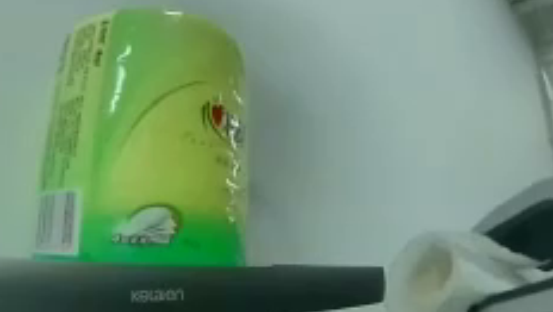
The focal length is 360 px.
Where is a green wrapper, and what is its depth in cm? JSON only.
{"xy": [146, 141], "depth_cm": 12.3}
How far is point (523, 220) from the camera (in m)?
0.220
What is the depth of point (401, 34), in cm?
46.8
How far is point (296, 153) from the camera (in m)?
0.293
